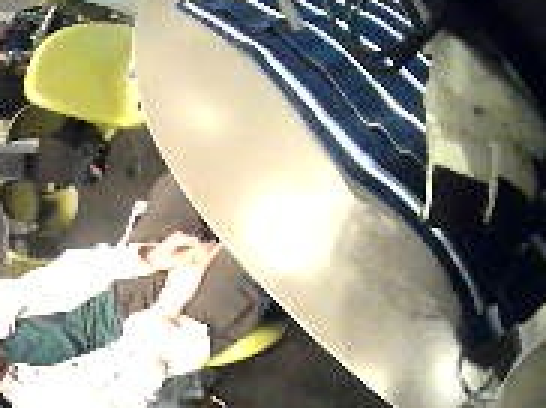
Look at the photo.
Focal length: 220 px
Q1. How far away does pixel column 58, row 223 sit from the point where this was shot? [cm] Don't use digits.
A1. one hundred seventy-four centimetres

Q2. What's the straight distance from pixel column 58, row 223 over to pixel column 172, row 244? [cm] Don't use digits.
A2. two hundred thirty-eight centimetres

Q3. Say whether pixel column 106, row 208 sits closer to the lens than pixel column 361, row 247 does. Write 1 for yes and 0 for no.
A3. 0

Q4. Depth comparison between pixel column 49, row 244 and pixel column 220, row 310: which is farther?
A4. pixel column 49, row 244

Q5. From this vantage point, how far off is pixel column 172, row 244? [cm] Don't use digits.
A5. forty-two centimetres

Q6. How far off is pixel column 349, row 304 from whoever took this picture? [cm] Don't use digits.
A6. fourteen centimetres

